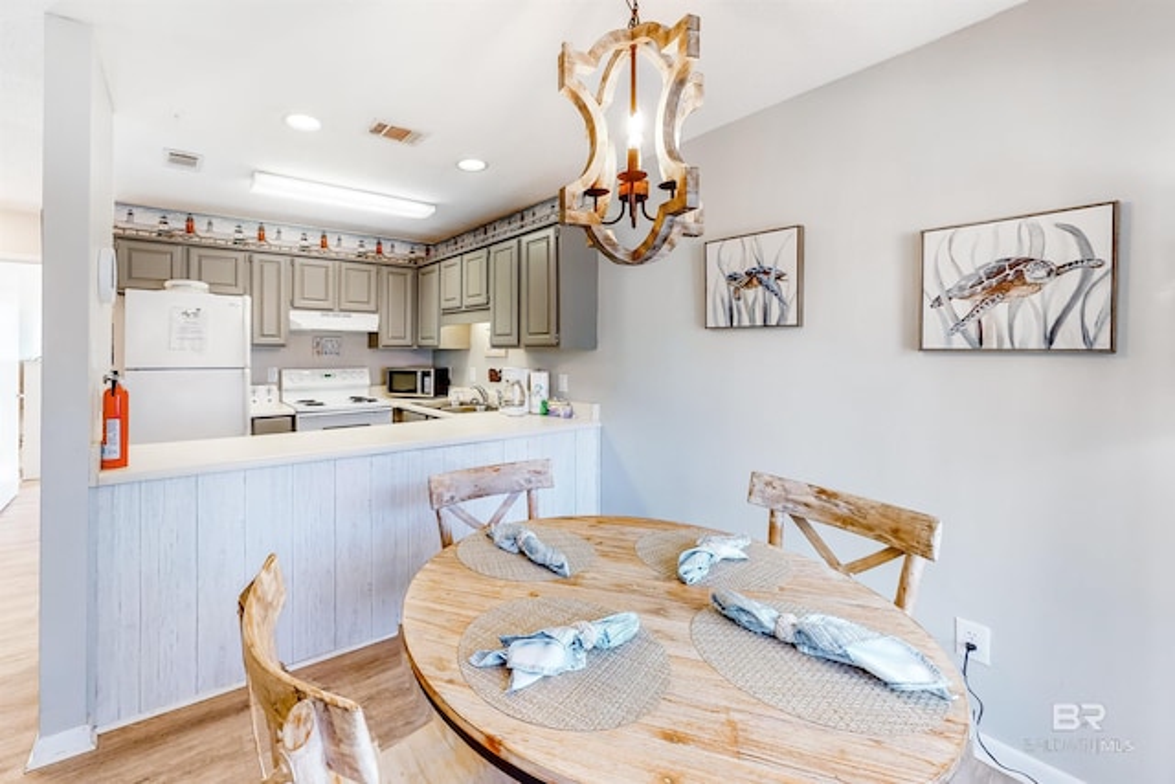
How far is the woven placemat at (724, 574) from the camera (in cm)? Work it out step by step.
Edge pixels: (635, 544), (789, 574)
Real span ≈ 39.8 cm
Span in the image = √((789 − 635)² + (574 − 544)²) = 157 px
Focal length ≈ 540 px
Distance from the camera = focal length × real span ÷ span in the image = 540 × 39.8 ÷ 157 = 136.9 cm
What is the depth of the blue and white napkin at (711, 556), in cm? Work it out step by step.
Edge pixels: (676, 576), (750, 540)
Real span ≈ 20.5 cm
Span in the image = √((750 − 676)² + (576 − 540)²) = 82 px
Distance from the camera = focal length × real span ÷ span in the image = 540 × 20.5 ÷ 82 = 135.0 cm
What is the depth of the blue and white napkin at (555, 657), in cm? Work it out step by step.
Edge pixels: (478, 669), (637, 614)
Real span ≈ 28.7 cm
Span in the image = √((637 − 478)² + (669 − 614)²) = 168 px
Distance from the camera = focal length × real span ÷ span in the image = 540 × 28.7 ÷ 168 = 92.2 cm
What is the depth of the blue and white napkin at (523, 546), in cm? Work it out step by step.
Edge pixels: (486, 529), (571, 571)
Real span ≈ 24.7 cm
Span in the image = √((571 − 486)² + (571 − 529)²) = 95 px
Distance from the camera = focal length × real span ÷ span in the image = 540 × 24.7 ÷ 95 = 140.4 cm
